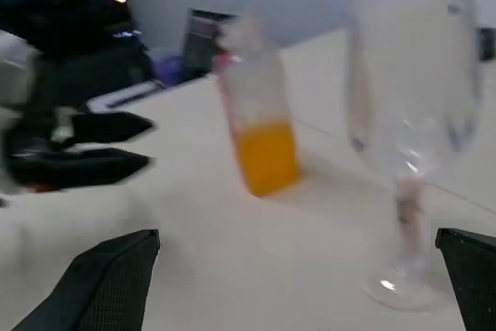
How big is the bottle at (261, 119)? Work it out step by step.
Real span ≈ 15.8 cm
Edge pixels: (236, 20), (279, 190)
Apparent span = √((279 − 236)² + (190 − 20)²) = 175 px
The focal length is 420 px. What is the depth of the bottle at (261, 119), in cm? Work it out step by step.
Distance from the camera = focal length × real span / apparent span = 420 × 15.8 / 175 = 37.9 cm
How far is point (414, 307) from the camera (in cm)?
25.9
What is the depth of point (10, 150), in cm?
30.7
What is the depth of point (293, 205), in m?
0.380
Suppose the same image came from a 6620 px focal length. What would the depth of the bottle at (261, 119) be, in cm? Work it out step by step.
Distance from the camera = focal length × real span / apparent span = 6620 × 15.8 / 175 = 597.7 cm
